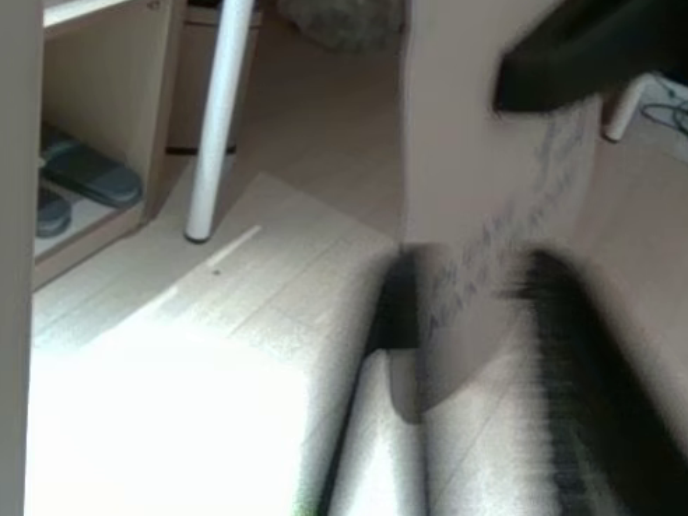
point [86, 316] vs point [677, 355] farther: Point [677, 355].
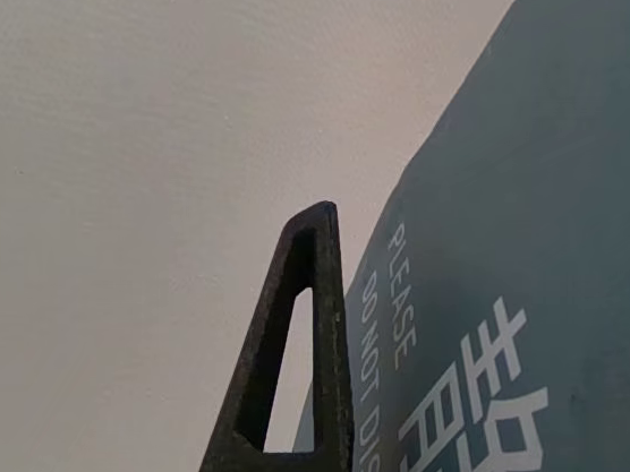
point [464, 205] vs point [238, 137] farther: Point [238, 137].
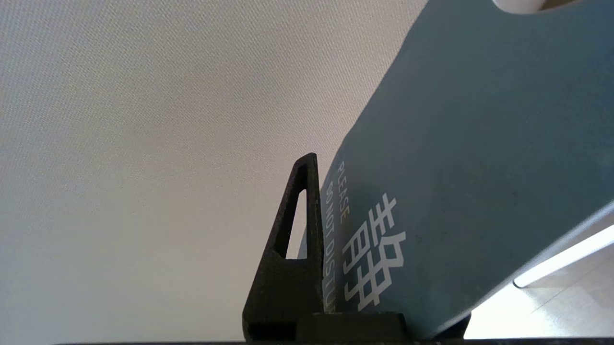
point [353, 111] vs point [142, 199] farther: Point [142, 199].
